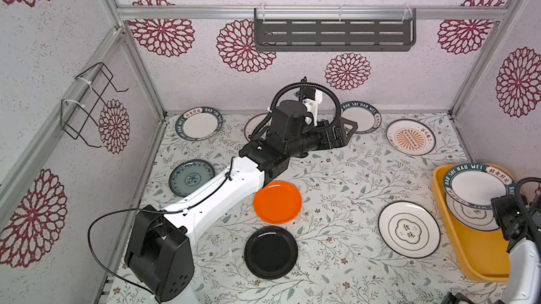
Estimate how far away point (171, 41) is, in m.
1.047
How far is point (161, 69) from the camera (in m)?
1.122
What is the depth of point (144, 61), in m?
1.095
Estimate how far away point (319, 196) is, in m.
1.005
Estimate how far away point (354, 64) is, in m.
1.137
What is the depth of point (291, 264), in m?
0.848
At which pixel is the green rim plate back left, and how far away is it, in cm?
(194, 124), 120.6 cm
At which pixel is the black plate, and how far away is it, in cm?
(271, 252), 87.6 cm
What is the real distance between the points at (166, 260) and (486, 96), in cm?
113.3
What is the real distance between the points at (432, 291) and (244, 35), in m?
0.944
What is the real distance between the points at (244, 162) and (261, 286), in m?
0.435
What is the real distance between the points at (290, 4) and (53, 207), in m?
0.829
